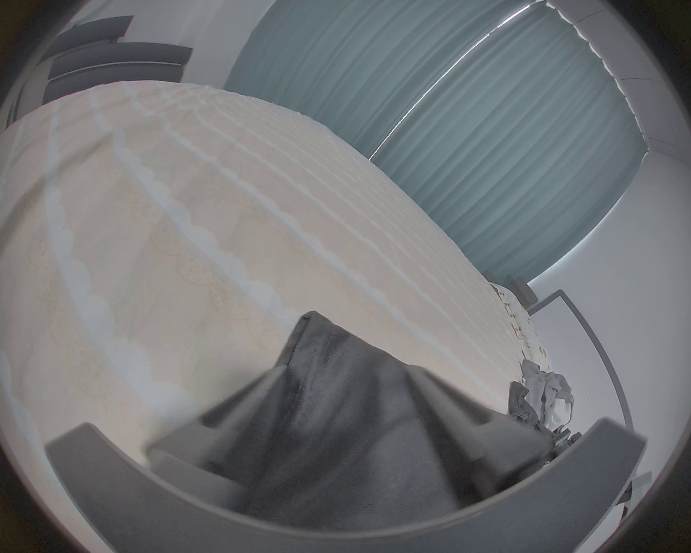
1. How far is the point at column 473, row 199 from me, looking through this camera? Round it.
44 inches
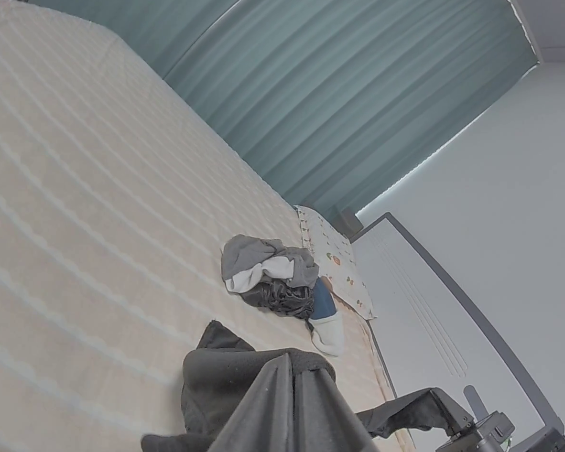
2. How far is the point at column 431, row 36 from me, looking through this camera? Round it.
52 inches
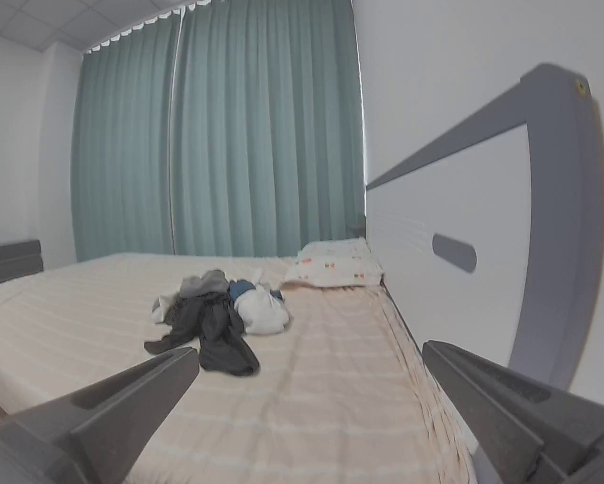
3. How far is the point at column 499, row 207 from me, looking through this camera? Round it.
8 inches
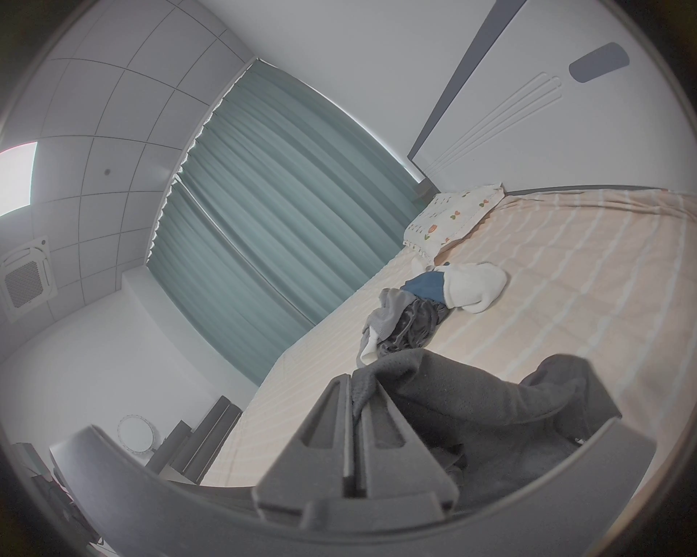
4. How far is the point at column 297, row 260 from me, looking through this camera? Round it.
71 inches
